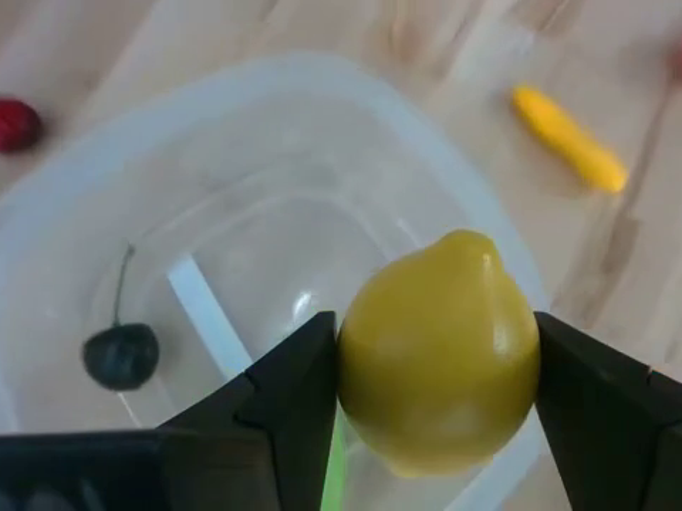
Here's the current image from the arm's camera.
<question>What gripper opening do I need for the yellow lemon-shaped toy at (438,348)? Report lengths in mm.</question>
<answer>About 44 millimetres across.</answer>
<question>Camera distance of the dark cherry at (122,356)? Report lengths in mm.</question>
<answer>Estimated at 169 millimetres.</answer>
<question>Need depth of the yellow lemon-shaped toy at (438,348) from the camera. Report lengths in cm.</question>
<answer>Roughly 8.9 centimetres.</answer>
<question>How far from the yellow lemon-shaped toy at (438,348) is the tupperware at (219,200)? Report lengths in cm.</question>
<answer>Roughly 13.9 centimetres in a straight line.</answer>
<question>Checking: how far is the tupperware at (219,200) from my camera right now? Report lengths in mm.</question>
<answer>That's 194 millimetres.</answer>
